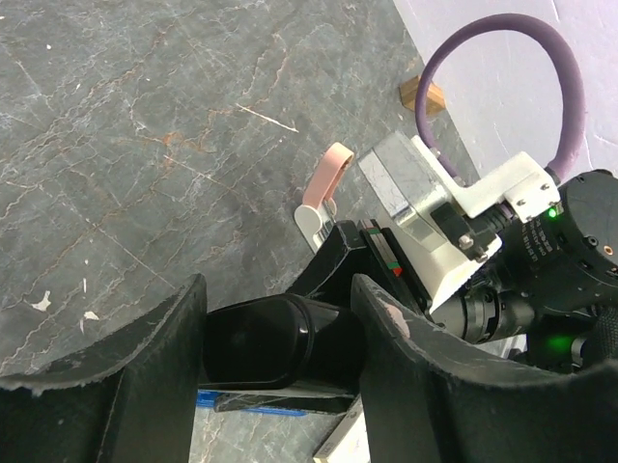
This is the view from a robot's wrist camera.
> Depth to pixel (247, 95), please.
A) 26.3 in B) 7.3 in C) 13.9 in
C) 13.9 in
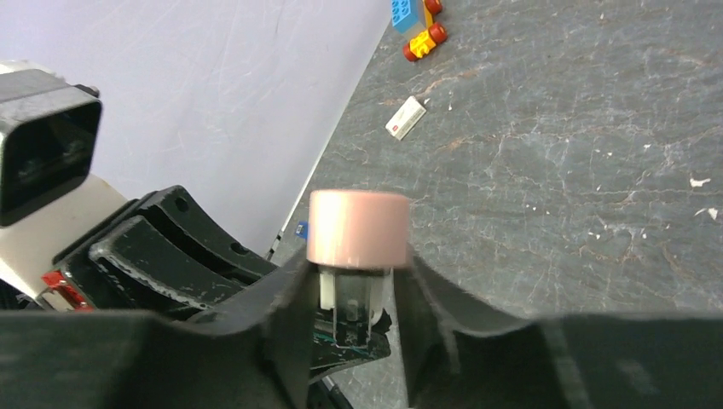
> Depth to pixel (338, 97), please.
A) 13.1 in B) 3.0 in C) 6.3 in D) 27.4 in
D) 27.4 in
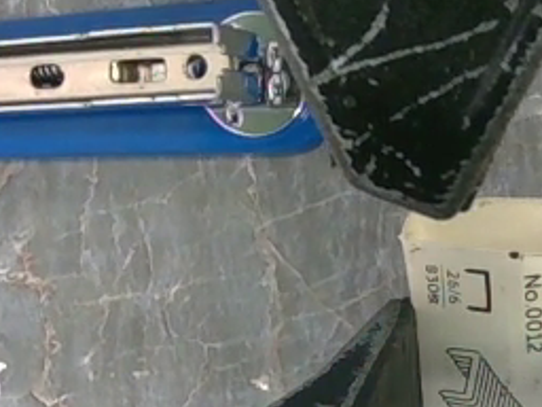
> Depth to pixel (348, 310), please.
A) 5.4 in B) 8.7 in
B) 8.7 in
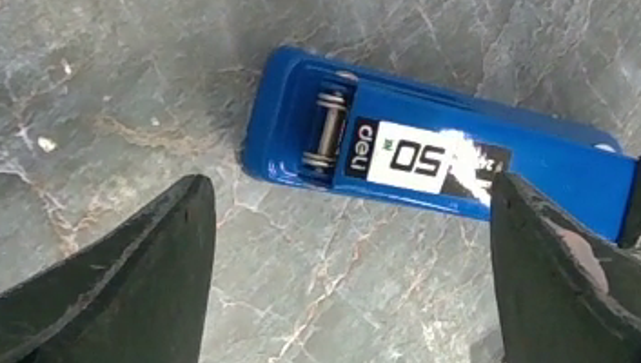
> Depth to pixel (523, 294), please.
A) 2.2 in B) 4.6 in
B) 4.6 in
